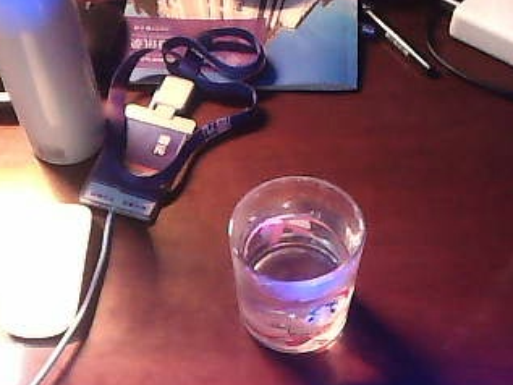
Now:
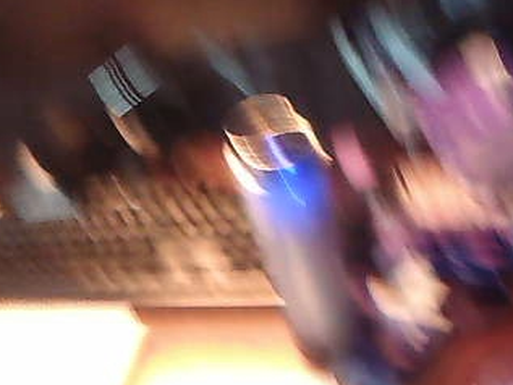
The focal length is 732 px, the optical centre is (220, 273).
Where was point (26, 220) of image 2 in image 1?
out of view
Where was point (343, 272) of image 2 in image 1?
[80, 66]
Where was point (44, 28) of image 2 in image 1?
out of view
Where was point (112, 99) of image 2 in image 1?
out of view
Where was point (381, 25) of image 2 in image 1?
out of view
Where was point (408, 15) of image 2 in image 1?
out of view
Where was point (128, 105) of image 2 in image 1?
out of view
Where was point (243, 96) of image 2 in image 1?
out of view
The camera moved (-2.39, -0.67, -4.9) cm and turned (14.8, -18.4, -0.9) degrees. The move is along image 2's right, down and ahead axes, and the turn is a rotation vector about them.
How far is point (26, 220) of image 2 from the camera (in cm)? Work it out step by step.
Match in image 1: out of view, so can't triangulate
Depth ~ 89.0 cm
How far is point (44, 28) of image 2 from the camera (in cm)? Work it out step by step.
Match in image 1: out of view, so can't triangulate
Depth ~ 91.2 cm
